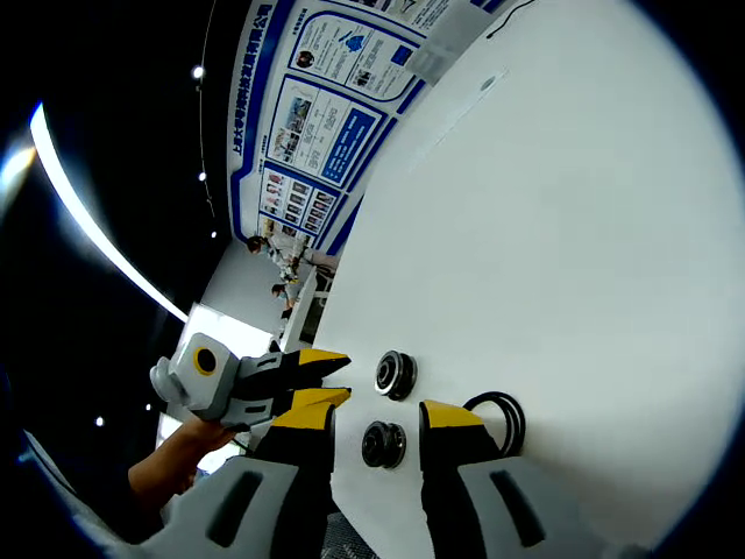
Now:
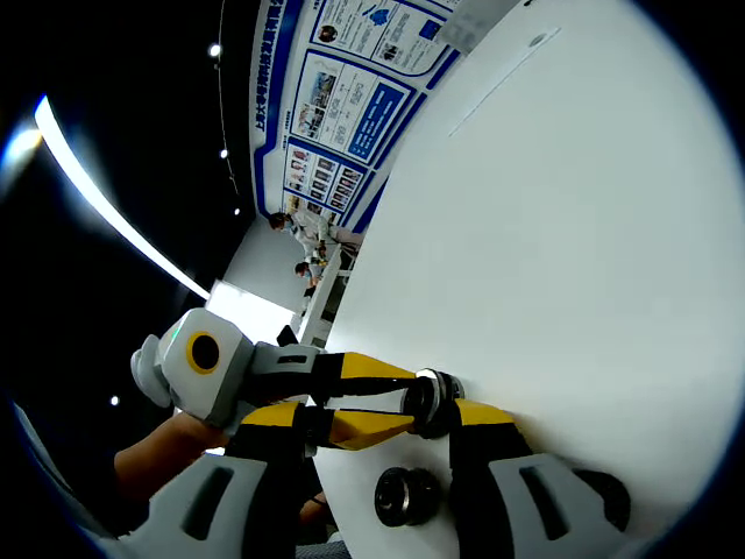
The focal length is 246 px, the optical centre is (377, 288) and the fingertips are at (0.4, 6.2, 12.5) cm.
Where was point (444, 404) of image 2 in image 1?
[403, 376]
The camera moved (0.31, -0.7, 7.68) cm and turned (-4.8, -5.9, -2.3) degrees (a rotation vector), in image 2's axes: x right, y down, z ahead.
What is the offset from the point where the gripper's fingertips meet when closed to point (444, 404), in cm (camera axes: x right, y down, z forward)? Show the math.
Same point in image 1: (403, 376)
Lens distortion: too large to triangulate
Estimated depth ≈ 11.7 cm
Right of the camera ≈ 3.5 cm
Down from the camera ≈ 6.2 cm
From the fingertips = (right, down, depth) - fingertips = (3.5, 6.2, 11.7) - (0.4, 6.2, 12.5) = (3.1, 0.0, -0.8) cm
Between the fingers? maybe
